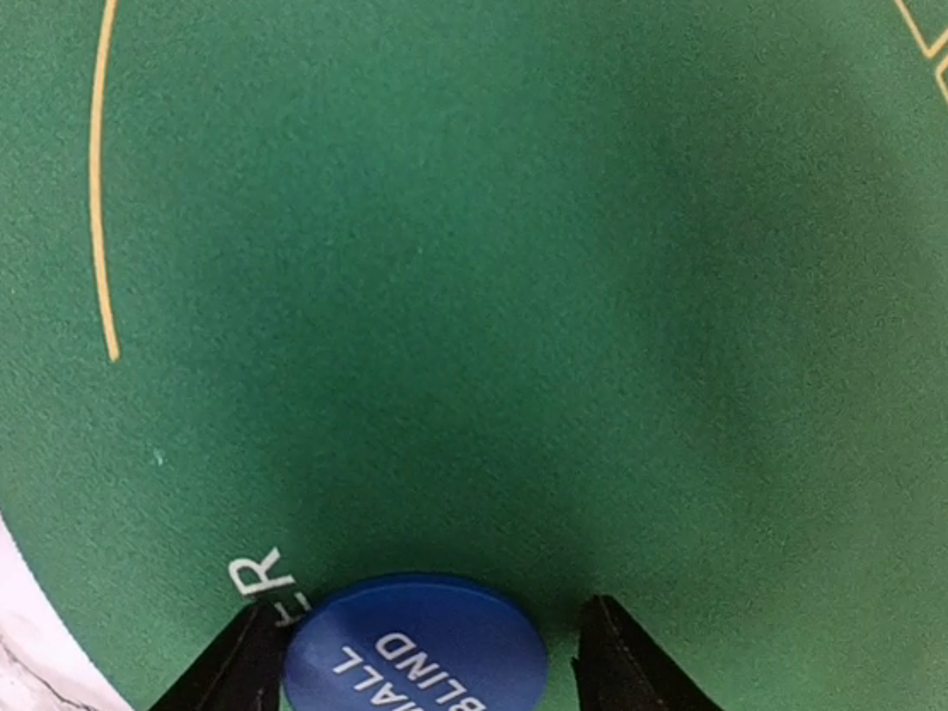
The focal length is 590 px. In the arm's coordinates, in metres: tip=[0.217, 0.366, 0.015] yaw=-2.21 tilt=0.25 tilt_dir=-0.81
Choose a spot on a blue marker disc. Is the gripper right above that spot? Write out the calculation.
Blue marker disc: pixel (406, 660)
Going straight down, the gripper lands at: (430, 634)
Error right in the image ≈ -0.004 m
Error up in the image ≈ -0.002 m
Image right, in the arm's axes = (cos(yaw), sin(yaw)) = (cos(-2.21), sin(-2.21)) = (-0.597, -0.803)
Image up, in the arm's axes = (-sin(yaw), cos(yaw)) = (0.803, -0.597)
Move = error right × image right + error up × image up = -0.004 × (-0.597, -0.803) + (-0.002) × (0.803, -0.597) = (0.001, 0.004) m
New position = tip + move = (0.217, 0.366) + (0.001, 0.004) = (0.218, 0.370) m
Length of the move = √(0.001² + 0.004²) = 0.004 m
Lined up (within 0.02 m)? 0.004 < 0.02, so yes
